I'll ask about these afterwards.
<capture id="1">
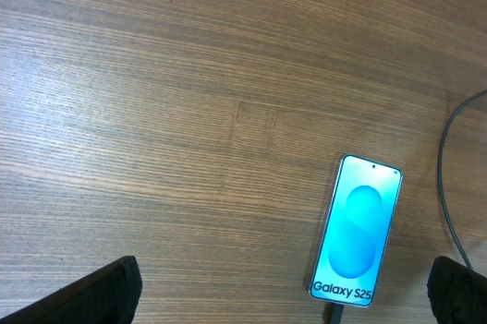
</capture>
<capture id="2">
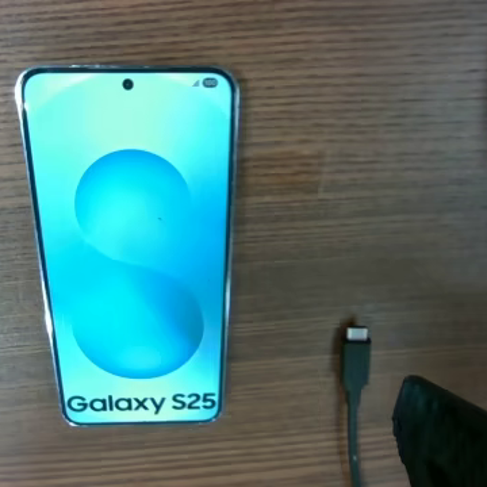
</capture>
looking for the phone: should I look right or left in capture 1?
Right
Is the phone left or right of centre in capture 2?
Left
